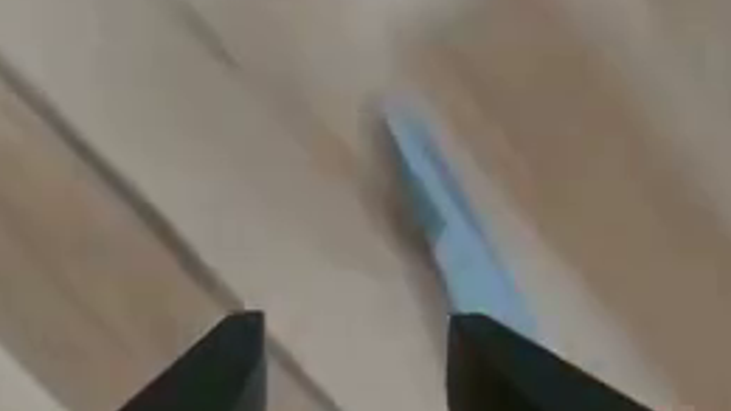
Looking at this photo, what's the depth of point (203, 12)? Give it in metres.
0.179

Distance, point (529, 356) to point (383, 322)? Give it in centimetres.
10.3

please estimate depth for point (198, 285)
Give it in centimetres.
18.9

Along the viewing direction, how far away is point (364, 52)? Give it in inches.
7.2

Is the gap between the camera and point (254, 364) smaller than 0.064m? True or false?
false

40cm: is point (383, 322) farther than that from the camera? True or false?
false

